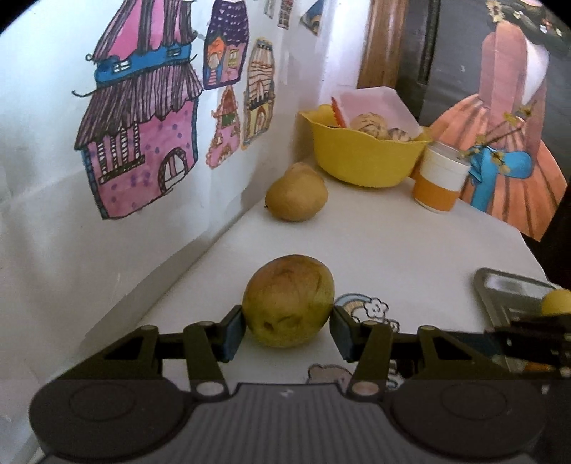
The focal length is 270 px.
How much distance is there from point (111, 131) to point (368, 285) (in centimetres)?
21.5

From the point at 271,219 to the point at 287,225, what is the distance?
0.75 inches

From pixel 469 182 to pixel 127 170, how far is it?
82.6cm

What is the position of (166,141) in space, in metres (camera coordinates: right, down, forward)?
(-0.065, -0.057, 0.124)

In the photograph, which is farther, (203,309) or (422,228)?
(422,228)

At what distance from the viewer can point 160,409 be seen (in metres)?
0.05

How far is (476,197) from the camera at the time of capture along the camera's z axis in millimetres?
641

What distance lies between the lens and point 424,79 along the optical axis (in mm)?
534

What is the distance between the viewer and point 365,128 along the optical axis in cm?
30.8

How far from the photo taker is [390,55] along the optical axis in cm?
37.7

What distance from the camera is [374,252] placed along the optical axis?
0.26 meters

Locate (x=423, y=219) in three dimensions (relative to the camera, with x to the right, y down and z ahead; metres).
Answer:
(0.200, -0.040, 0.349)

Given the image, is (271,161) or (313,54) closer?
(271,161)

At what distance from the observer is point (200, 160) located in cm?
15.6

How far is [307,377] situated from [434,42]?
0.79m

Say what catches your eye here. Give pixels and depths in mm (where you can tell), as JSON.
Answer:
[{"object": "yellow bowl", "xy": [360, 156], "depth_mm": 338}, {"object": "white-and-orange cup", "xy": [440, 178], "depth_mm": 348}, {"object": "pale pink container", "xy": [375, 101], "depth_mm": 356}, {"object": "orange dress", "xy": [506, 136]}, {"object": "green-yellow mango", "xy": [289, 299], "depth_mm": 128}]

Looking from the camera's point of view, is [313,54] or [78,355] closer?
[78,355]

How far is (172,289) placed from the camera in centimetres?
18.4
